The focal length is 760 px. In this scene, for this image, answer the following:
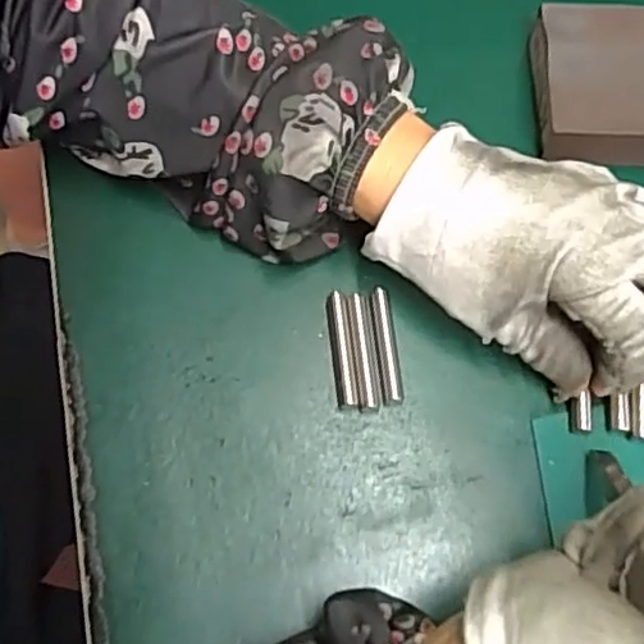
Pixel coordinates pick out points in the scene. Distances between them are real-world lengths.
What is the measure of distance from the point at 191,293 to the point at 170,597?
11.8 cm

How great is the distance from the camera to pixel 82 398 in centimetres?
29.3

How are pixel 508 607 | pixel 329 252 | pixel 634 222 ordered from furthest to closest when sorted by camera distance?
pixel 329 252 → pixel 634 222 → pixel 508 607

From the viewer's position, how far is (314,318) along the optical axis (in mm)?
309

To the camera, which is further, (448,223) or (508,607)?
(448,223)

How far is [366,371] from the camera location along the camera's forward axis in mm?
296

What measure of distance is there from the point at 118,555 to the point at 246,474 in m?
0.054

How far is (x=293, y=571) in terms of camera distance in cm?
27.2

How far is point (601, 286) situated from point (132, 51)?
18.6 cm

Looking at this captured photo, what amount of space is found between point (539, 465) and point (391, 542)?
64 millimetres

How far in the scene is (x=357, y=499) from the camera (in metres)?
0.282

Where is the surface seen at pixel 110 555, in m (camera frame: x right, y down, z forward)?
(-0.076, 0.085, 0.272)

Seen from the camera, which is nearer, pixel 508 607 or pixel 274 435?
pixel 508 607

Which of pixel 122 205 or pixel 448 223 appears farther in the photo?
pixel 122 205

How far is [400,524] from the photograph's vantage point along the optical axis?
279mm

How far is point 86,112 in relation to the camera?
289 mm

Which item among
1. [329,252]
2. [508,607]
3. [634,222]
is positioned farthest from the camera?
[329,252]

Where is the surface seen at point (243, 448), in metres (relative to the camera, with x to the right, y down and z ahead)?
(-0.030, 0.049, 0.289)

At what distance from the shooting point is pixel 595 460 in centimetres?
28.4

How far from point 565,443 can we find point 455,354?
55 millimetres

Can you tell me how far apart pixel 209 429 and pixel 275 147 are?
10.9 cm

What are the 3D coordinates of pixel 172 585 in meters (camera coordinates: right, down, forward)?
(-0.054, 0.095, 0.269)

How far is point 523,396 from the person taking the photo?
0.298 metres
